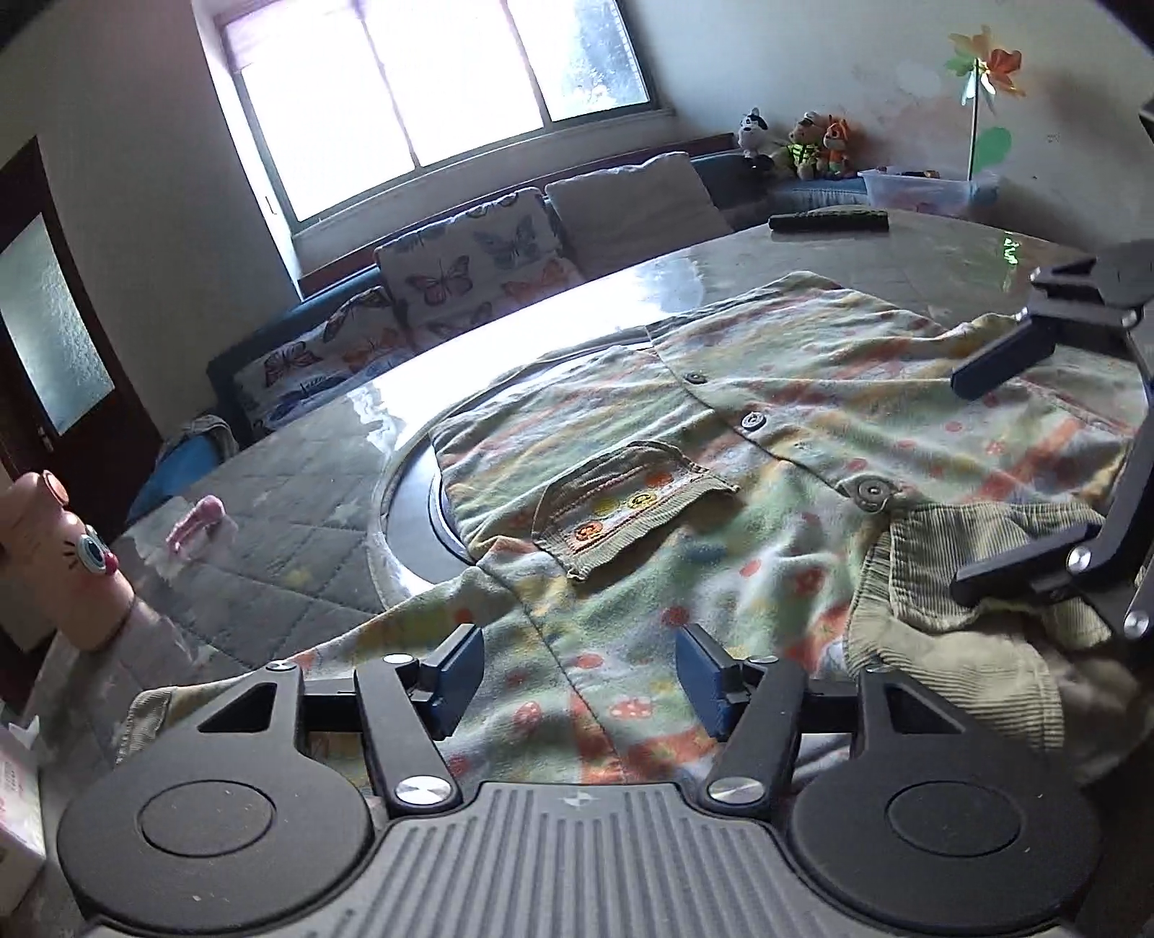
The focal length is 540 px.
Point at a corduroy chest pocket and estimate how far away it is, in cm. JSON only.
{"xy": [627, 512], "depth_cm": 23.5}
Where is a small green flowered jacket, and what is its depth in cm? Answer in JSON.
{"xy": [758, 462], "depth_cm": 24.0}
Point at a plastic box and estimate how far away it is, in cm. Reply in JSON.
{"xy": [926, 192], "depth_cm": 113.7}
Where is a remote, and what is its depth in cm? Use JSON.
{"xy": [829, 219], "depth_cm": 56.3}
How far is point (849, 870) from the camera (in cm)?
4.2
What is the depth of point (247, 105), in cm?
163.4
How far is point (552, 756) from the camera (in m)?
0.145
